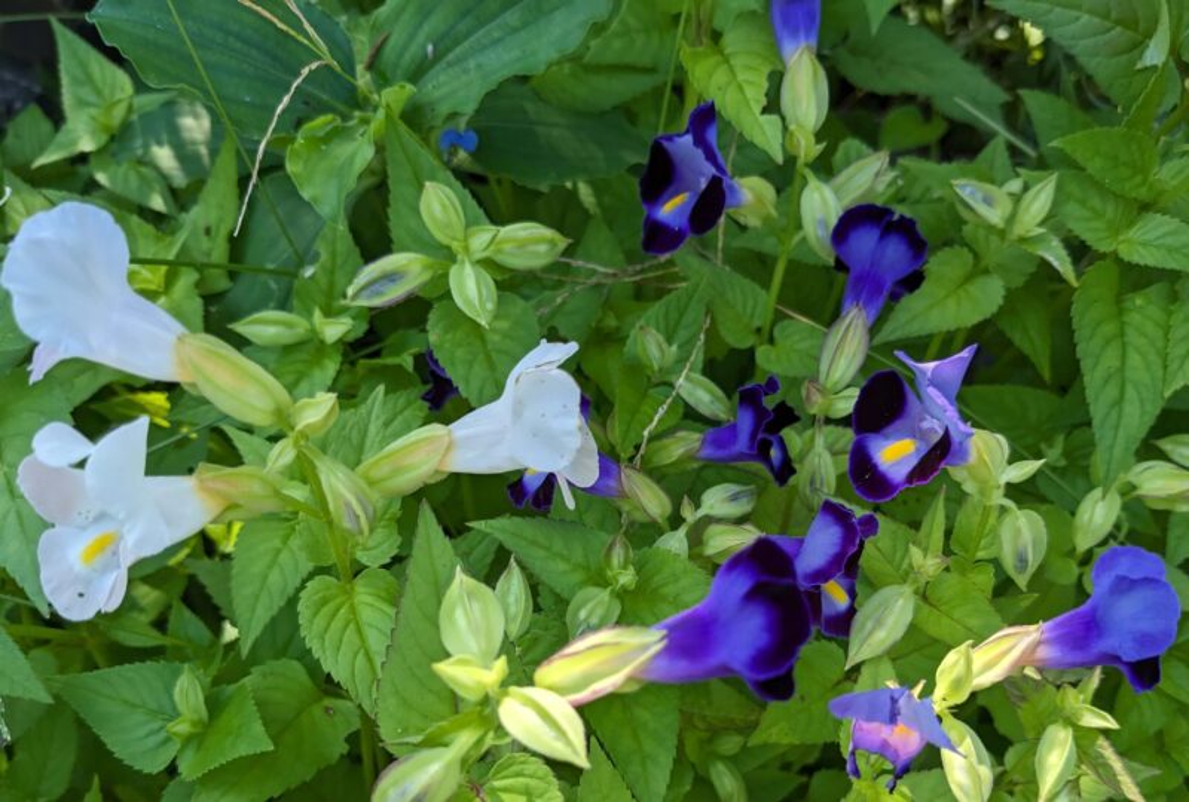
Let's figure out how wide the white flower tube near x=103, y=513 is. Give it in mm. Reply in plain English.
The white flower tube near x=103, y=513 has a width of 25 mm.
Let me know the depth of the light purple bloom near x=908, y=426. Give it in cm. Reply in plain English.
The depth of the light purple bloom near x=908, y=426 is 29.1 cm.
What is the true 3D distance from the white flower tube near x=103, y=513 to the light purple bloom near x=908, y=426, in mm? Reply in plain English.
Measured point to point, the white flower tube near x=103, y=513 and the light purple bloom near x=908, y=426 are 127 mm apart.
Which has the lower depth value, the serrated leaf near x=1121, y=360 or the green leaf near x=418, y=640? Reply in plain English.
Looking at the serrated leaf near x=1121, y=360 and the green leaf near x=418, y=640, what sits nearer the lens is the green leaf.
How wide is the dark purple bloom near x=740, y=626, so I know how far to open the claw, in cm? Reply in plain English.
Side to side, the width of the dark purple bloom near x=740, y=626 is about 2.4 cm.
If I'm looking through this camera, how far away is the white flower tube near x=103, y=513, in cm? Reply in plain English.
The white flower tube near x=103, y=513 is at a depth of 25.2 cm.
